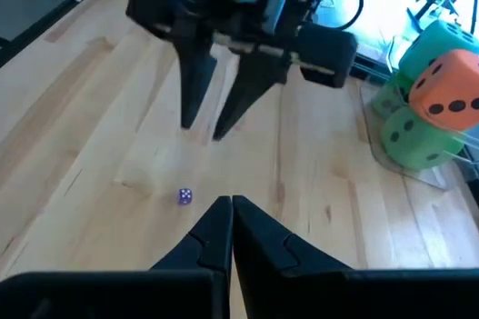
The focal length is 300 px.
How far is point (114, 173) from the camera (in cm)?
32.1
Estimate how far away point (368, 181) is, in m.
0.43
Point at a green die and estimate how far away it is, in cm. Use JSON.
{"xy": [422, 145], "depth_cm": 44.0}
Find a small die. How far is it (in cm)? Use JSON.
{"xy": [185, 194], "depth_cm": 33.0}
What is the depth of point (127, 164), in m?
0.33
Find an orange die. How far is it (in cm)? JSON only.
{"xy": [456, 91], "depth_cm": 38.1}
